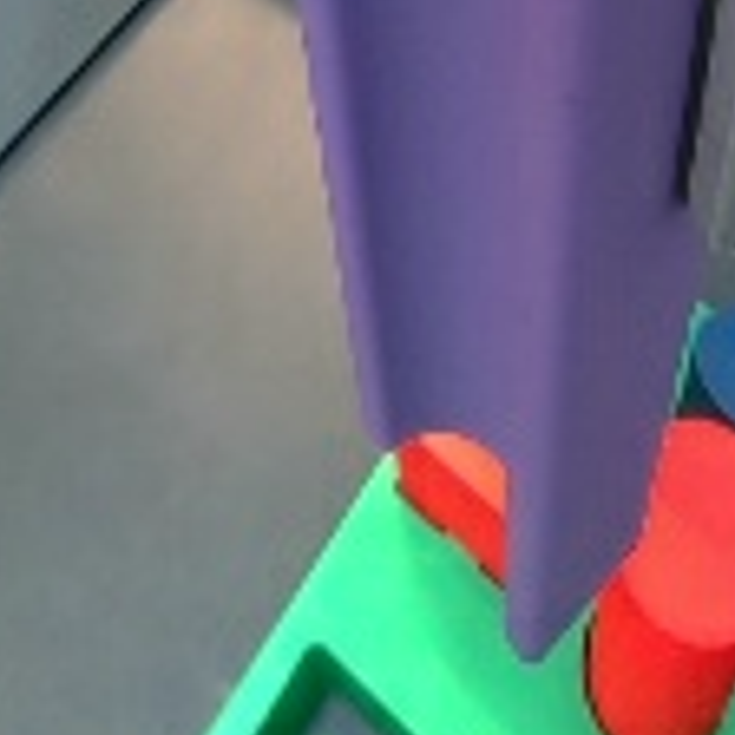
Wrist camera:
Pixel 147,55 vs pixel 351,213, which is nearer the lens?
pixel 351,213
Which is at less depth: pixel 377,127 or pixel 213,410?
pixel 377,127
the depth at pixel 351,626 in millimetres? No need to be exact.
387
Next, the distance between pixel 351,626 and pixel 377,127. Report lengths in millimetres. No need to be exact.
241
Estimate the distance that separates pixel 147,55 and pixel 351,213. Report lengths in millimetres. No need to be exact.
412
